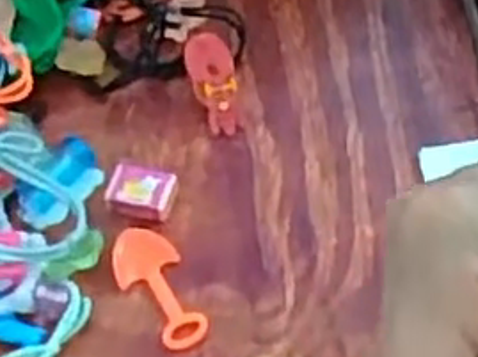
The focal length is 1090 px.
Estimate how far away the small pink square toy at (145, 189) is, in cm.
38.8
